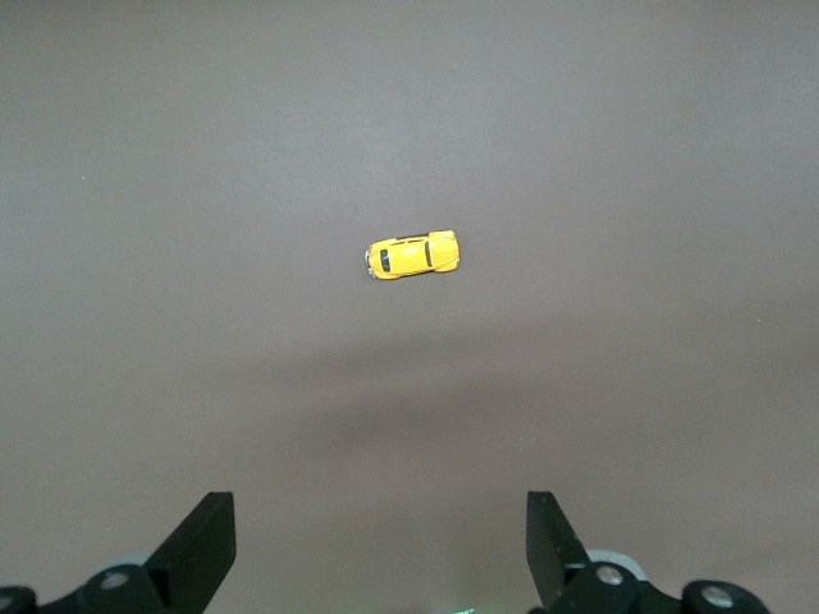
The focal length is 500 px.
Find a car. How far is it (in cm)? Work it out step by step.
Location: (412, 255)
Endpoints: (368, 264), (459, 248)
Size in pixels = √((459 − 368)² + (264 − 248)²) = 92 px
Physical size ≈ 10.8 cm
Distance from the camera = focal length × physical size ÷ size in pixels = 500 × 10.8 ÷ 92 = 58.7 cm
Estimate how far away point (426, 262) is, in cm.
57.3
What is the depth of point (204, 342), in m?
0.607
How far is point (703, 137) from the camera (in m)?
0.585
